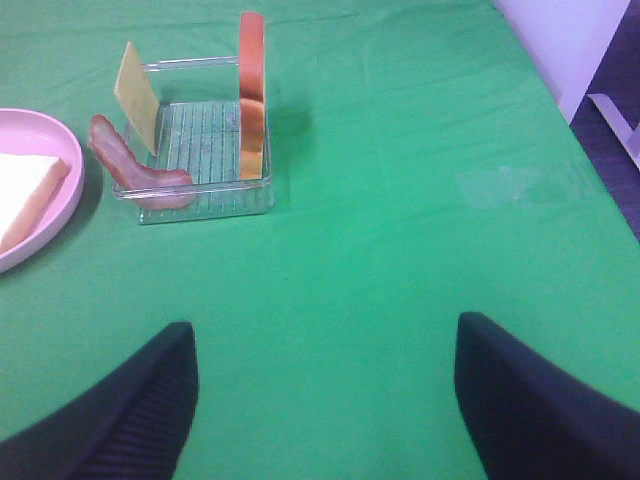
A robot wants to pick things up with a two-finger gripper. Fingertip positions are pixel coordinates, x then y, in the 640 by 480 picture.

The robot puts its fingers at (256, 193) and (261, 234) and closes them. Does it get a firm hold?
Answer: No

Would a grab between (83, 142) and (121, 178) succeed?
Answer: Yes

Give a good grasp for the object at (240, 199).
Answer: [[194, 221], [198, 163]]

